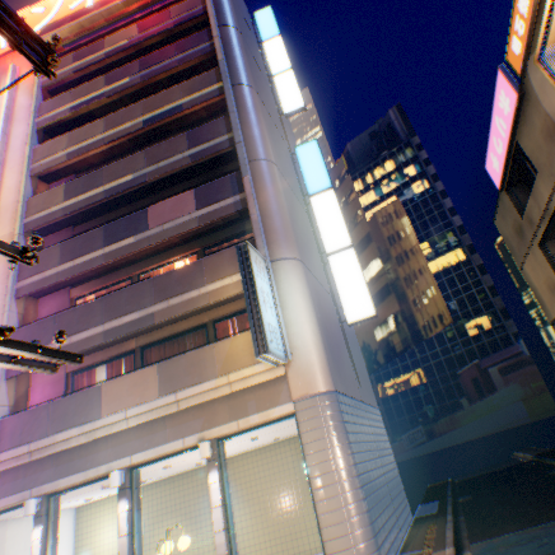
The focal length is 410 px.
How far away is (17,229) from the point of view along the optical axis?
1879 centimetres

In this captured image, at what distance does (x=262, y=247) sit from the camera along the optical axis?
45.5 ft

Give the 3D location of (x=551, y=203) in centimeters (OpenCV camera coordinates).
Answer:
(986, -267, 1330)

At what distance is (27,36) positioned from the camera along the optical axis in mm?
5442

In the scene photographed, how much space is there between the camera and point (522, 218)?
16514mm

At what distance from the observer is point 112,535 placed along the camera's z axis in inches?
822

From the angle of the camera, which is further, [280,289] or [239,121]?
[239,121]

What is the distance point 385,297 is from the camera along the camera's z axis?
4181 centimetres

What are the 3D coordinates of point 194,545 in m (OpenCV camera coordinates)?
(-3.38, 11.37, 19.31)

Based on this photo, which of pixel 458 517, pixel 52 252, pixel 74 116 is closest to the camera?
pixel 458 517

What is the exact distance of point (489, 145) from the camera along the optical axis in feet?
53.8

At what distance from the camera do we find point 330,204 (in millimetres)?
19557

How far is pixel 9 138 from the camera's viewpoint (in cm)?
2233

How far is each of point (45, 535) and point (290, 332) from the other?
9324 mm

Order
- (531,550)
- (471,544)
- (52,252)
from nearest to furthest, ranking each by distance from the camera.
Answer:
(531,550) < (471,544) < (52,252)

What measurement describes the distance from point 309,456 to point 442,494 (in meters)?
15.1

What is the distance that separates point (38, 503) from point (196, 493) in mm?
7522

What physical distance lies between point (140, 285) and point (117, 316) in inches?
49.9

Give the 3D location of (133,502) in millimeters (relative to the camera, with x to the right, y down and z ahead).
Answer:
(-4058, 6430, 13166)

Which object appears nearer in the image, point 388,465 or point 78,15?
point 388,465

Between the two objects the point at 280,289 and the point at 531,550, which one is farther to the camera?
the point at 280,289

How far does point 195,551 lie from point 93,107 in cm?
2131

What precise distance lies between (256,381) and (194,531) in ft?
35.8
